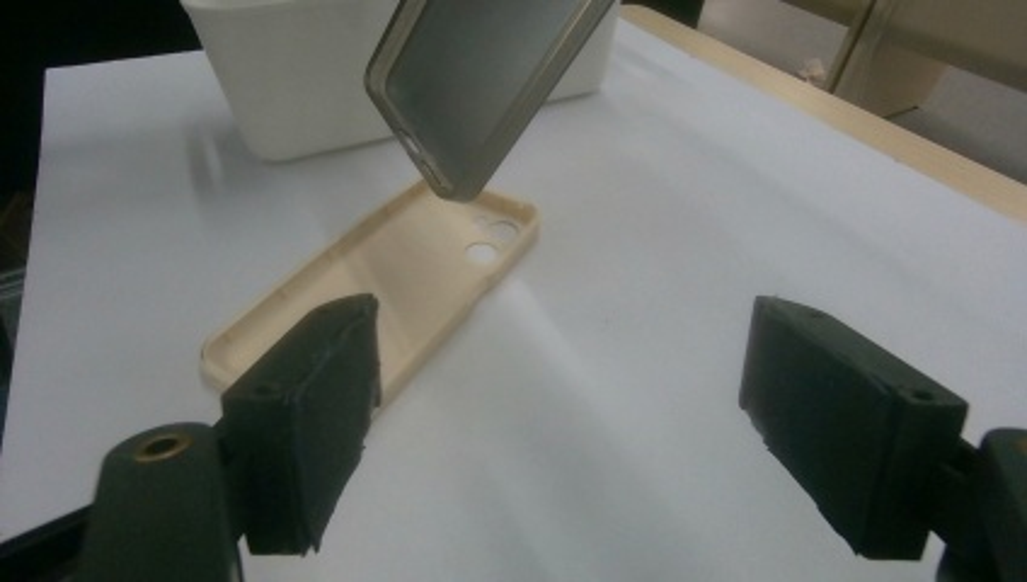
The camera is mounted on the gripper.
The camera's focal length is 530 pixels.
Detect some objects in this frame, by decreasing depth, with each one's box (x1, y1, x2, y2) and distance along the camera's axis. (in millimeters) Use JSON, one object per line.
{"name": "white plastic bin", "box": [182, 0, 618, 160], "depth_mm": 295}
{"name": "beige phone case", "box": [201, 182, 538, 405], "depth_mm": 274}

